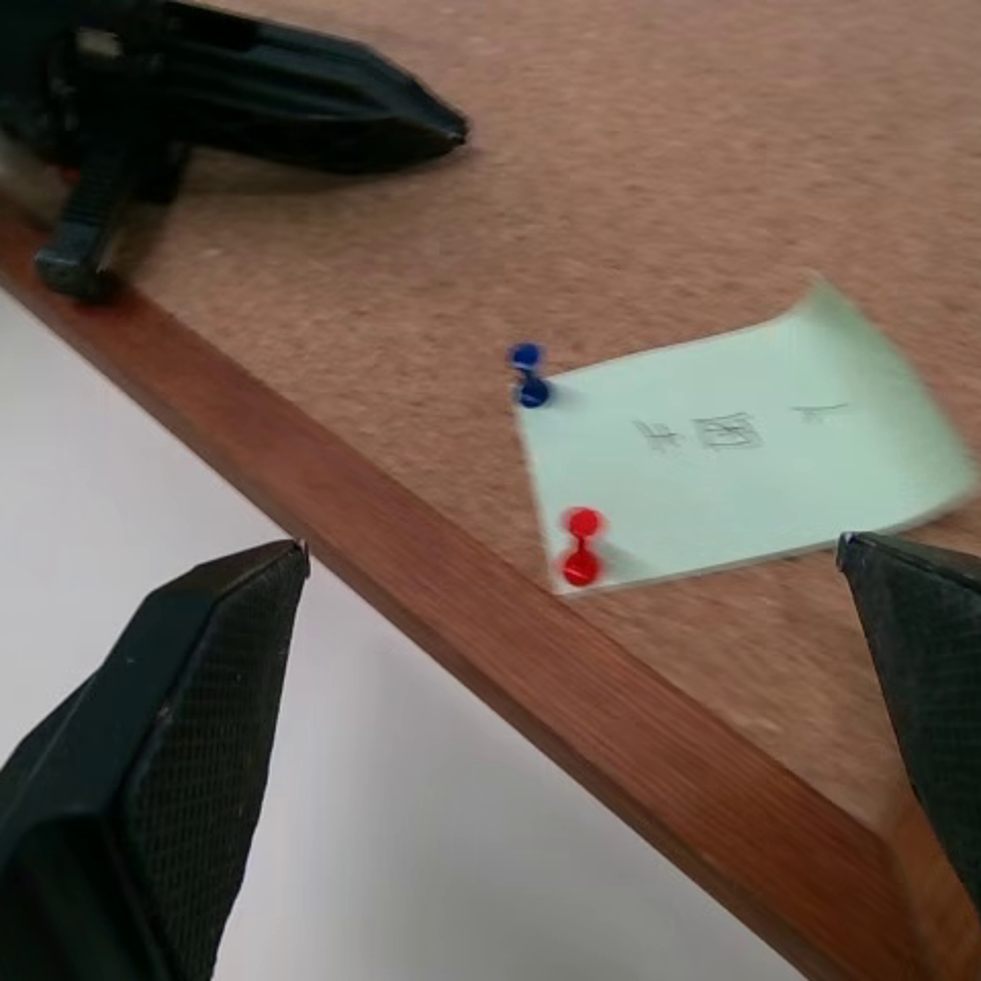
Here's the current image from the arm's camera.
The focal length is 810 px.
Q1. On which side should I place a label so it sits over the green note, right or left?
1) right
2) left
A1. 1)

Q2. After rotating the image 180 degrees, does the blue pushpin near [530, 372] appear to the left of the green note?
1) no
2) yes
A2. 1)

